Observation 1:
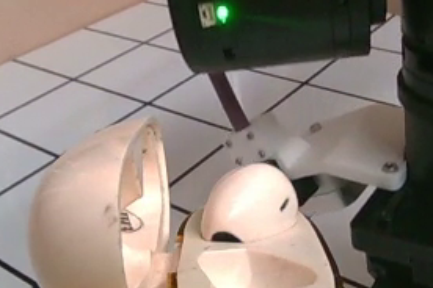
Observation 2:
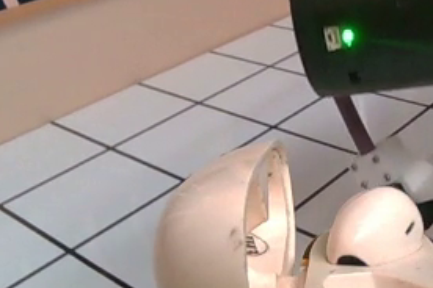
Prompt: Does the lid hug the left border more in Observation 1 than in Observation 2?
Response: yes

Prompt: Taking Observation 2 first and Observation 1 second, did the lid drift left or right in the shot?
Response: left

